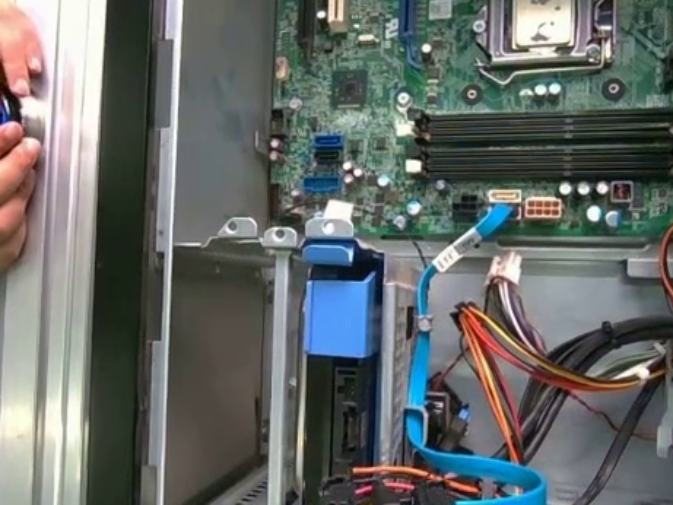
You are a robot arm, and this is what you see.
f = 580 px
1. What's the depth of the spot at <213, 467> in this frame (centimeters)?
28.6 cm
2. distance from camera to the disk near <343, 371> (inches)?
8.0 in
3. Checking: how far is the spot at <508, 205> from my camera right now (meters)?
0.321 m
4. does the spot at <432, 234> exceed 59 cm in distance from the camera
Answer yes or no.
No
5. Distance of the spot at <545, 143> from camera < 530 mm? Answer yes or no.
Yes
